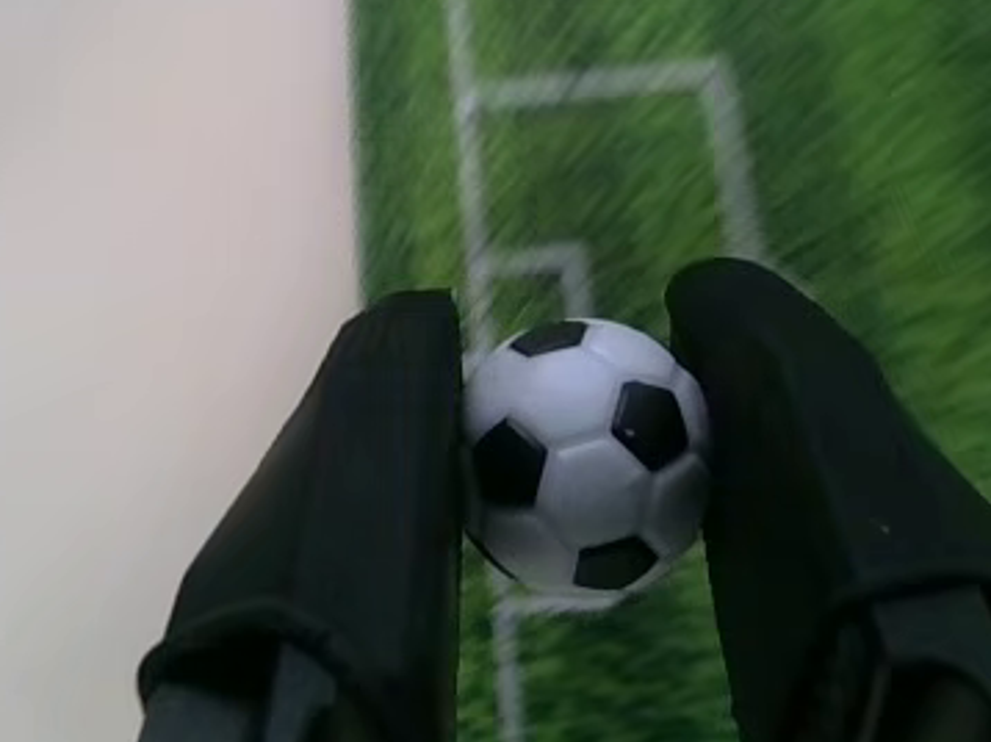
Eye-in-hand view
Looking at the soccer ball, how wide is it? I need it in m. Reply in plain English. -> Close to 0.018 meters.
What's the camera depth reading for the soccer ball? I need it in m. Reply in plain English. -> Close to 0.080 meters.
